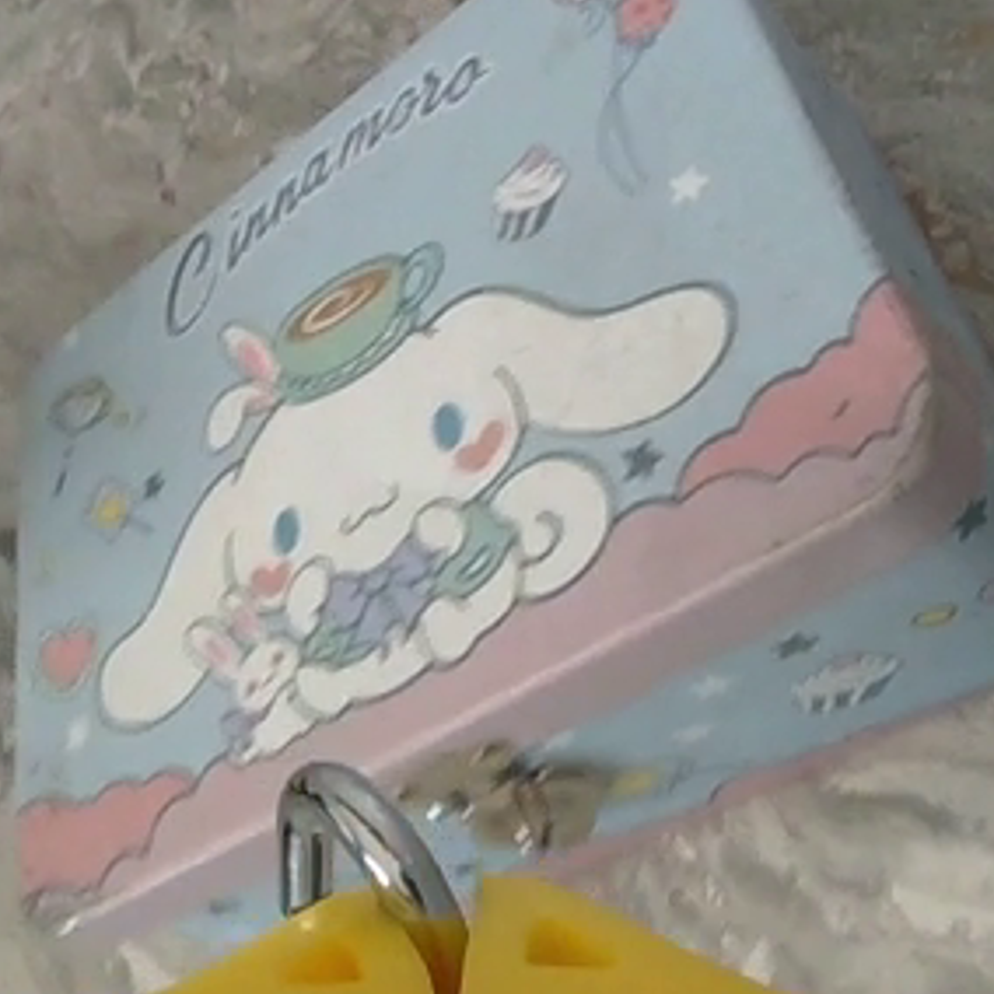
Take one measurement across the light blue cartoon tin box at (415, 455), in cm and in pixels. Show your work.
True size: about 14.0 cm
Opposite edges: (261, 175), (625, 838)
Apparent size = sqrt((625 - 261)^2 + (838 - 175)^2) = 756 px
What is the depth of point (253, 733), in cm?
21.0
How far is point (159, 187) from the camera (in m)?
0.451
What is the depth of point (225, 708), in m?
0.217
